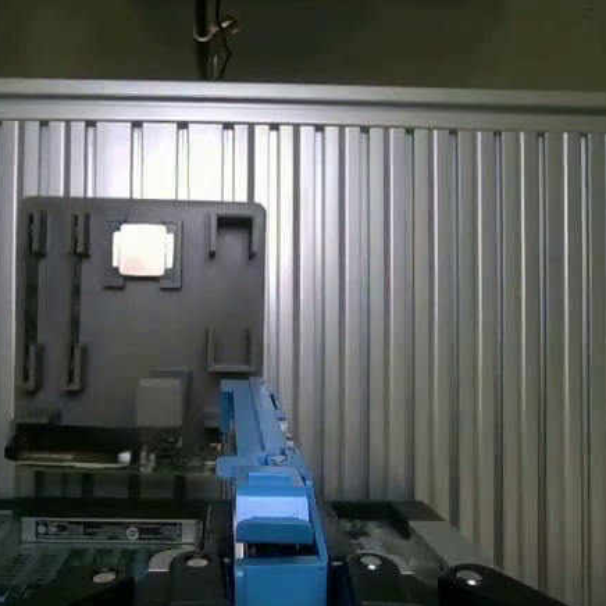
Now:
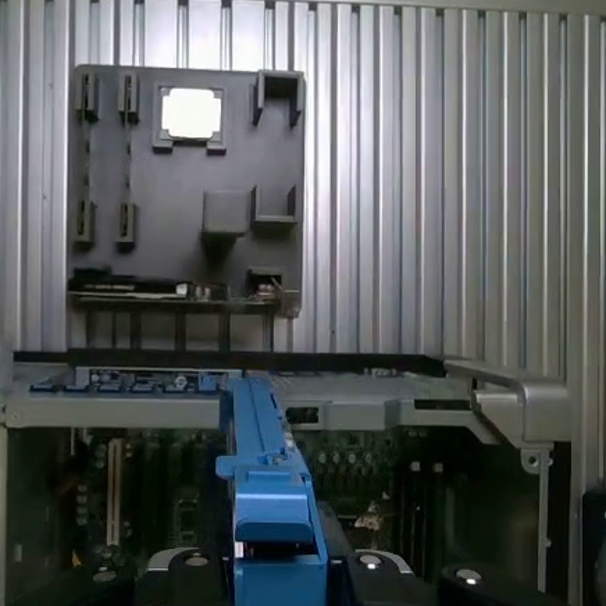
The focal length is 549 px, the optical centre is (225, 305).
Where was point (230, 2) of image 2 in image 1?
[186, 125]
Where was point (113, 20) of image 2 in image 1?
[63, 147]
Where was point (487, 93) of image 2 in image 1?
[460, 218]
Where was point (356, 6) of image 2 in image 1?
[320, 127]
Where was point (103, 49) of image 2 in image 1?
[53, 178]
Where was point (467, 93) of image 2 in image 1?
[439, 218]
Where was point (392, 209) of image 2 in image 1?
[358, 344]
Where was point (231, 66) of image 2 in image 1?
[188, 193]
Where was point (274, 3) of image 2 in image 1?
[233, 126]
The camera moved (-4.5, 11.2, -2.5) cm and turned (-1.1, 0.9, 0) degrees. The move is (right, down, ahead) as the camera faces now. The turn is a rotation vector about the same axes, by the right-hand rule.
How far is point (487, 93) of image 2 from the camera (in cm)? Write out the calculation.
Match in image 1: (460, 218)
Lens distortion: small
Corrected for the turn = (460, 218) rotated by (1.1, -0.9, 0) degrees = (451, 208)
Parallax in y = 208 - 93 = 115 px
Pixels from centre = 208 - 305 = -97 px
Depth = (focal length × move down - pixels from centre × move ahead) / parallax = (549 × 11.2 - (-97) × (-2.5)) / 115 = (6148.8 - 242.5) / 115 = 5906.3 / 115 = 51.4 cm
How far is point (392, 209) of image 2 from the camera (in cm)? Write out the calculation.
Match in image 1: (358, 344)
Lens distortion: small
Corrected for the turn = (358, 344) rotated by (1.1, -0.9, 0) degrees = (349, 333)
Parallax in y = 333 - 209 = 124 px
Pixels from centre = 333 - 305 = 28 px
Depth = (focal length × move down - pixels from centre × move ahead) / parallax = (549 × 11.2 - 28 × (-2.5)) / 124 = (6148.8 - (-70)) / 124 = 6218.8 / 124 = 50.2 cm
